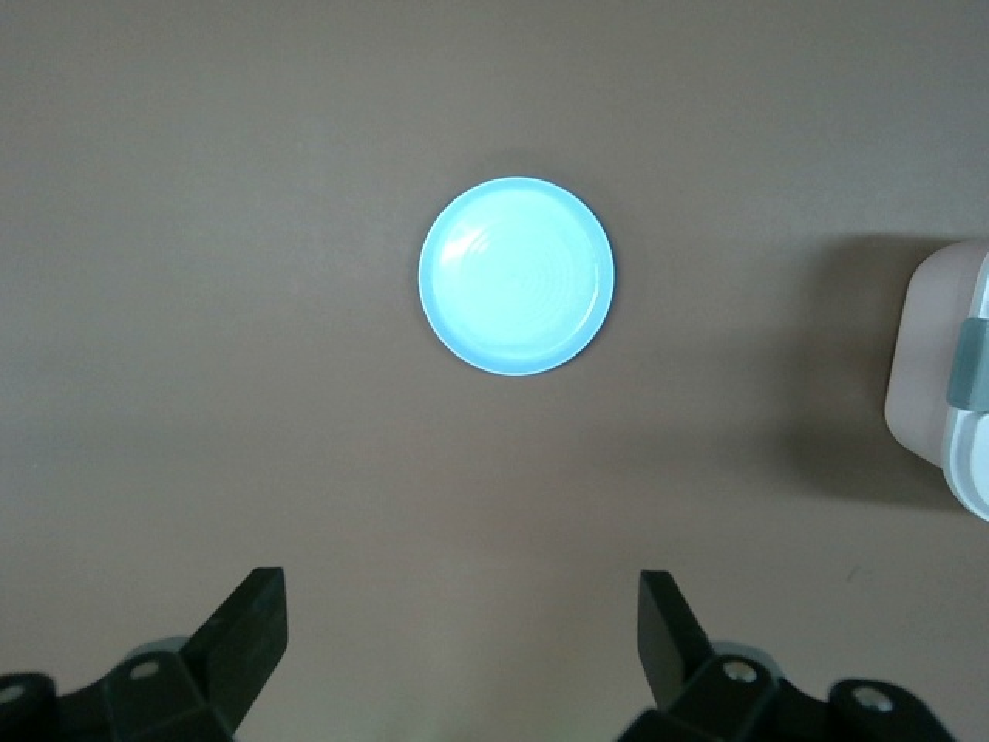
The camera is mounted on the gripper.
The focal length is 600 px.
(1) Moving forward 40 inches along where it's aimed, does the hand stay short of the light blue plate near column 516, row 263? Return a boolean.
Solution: false
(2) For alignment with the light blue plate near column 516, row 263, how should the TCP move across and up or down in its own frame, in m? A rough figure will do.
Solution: The gripper should go 0.03 meters right and 0.14 meters up.
